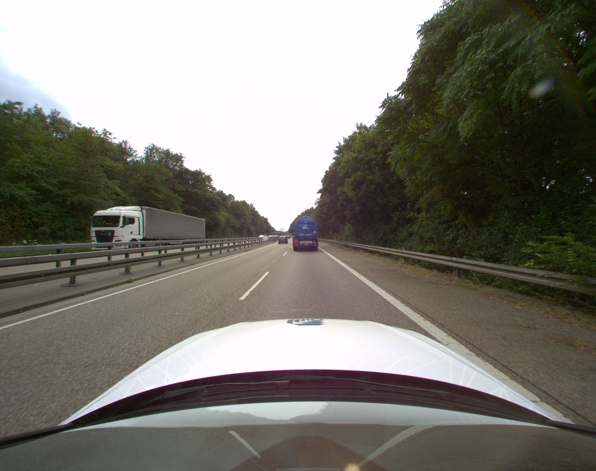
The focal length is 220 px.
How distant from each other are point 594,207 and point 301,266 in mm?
9330

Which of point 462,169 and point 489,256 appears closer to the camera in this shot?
point 489,256

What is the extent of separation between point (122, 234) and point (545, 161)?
2584 centimetres

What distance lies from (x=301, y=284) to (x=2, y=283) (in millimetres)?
6984

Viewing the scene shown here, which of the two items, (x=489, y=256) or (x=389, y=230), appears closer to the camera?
(x=489, y=256)

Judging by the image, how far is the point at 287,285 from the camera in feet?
22.7

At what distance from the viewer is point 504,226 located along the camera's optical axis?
827 centimetres

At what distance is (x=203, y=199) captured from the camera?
1940 inches

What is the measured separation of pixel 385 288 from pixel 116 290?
7.85 m

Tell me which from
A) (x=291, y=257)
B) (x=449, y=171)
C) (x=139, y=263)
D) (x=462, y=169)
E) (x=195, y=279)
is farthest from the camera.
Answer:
(x=291, y=257)

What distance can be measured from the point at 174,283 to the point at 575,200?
43.3 ft

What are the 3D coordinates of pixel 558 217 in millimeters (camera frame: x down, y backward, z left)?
(-517, -6992, -8026)

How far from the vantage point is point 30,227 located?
71.3 feet

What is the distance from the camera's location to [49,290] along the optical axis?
6092 millimetres

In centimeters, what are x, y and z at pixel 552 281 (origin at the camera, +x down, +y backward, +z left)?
(94, -448, -502)

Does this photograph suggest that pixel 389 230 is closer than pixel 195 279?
No

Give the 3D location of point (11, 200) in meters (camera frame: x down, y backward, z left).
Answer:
(-2.75, -18.36, 23.91)

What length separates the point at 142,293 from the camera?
6022mm

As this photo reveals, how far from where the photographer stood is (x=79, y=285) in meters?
6.69

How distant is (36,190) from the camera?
2098 cm

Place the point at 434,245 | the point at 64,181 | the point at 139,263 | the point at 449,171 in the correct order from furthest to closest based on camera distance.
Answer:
the point at 64,181 → the point at 434,245 → the point at 449,171 → the point at 139,263

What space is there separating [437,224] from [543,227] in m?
5.36

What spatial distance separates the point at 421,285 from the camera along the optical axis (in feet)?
21.9
